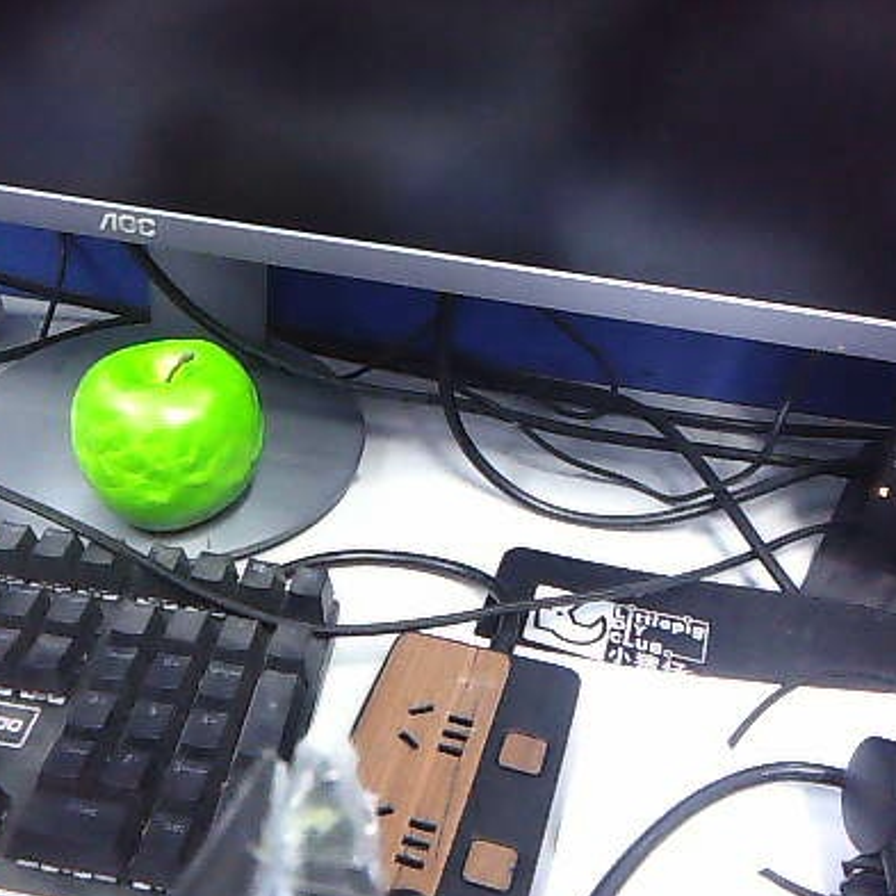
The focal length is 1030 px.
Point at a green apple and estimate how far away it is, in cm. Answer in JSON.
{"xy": [167, 411], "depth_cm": 41.5}
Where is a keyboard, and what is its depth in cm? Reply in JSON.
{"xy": [94, 712], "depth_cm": 33.9}
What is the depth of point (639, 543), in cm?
48.9
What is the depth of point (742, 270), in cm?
38.5
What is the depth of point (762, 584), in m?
0.465
